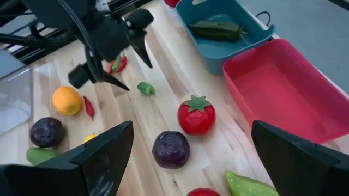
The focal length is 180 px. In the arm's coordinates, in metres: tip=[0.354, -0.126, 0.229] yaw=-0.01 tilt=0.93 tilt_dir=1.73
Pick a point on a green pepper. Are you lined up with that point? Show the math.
Green pepper: at (217, 29)
Going straight down, the gripper lands at: (213, 178)
Offset right in the image: about 0.045 m
Offset up in the image: about 0.312 m
Image right, in the arm's axes = (cos(yaw), sin(yaw)) = (cos(-0.01), sin(-0.01)) = (1.000, -0.010)
Image up, in the arm's axes = (-sin(yaw), cos(yaw)) = (0.010, 1.000)
Move = offset right * image right + offset up * image up = 0.045 * (1.000, -0.010) + 0.312 * (0.010, 1.000) = (0.048, 0.312) m
New position = tip + move = (0.354, -0.126) + (0.048, 0.312) = (0.402, 0.186) m
Distance to move = sqrt(0.048^2 + 0.312^2) = 0.316 m
Lined up (within 0.02 m)? 0.316 >= 0.02, so no
